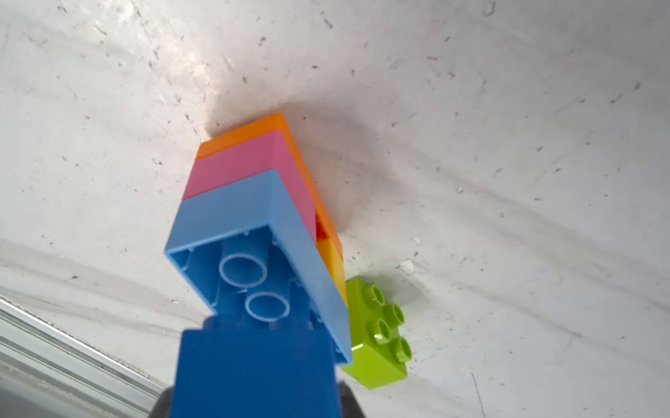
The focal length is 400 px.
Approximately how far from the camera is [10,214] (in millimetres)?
130

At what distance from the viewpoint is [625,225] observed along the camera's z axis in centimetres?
16.5

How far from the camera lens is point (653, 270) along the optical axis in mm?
188

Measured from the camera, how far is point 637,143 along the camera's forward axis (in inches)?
5.37

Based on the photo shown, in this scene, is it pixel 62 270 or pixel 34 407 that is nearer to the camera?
pixel 62 270

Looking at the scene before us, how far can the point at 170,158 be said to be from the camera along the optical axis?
0.395 feet

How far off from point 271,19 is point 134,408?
0.941 feet

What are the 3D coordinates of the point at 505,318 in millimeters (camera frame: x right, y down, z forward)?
(76, 47, 210)

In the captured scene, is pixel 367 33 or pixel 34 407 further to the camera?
pixel 34 407

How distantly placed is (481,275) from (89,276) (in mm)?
168

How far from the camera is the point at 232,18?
9.2 centimetres

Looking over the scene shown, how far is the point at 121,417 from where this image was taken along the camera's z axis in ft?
0.942

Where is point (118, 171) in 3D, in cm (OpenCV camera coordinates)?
(-7.3, -1.2, 12.2)

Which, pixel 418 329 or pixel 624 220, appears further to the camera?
pixel 418 329

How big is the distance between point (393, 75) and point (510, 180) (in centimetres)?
5.7

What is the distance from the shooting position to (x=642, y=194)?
0.153 meters

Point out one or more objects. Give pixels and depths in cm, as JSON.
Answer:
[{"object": "light blue brick", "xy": [252, 247], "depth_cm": 8.5}, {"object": "dark blue lego brick", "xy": [257, 391], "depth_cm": 7.1}, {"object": "lime brick", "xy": [377, 334], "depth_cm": 17.4}]

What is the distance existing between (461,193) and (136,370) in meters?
0.209
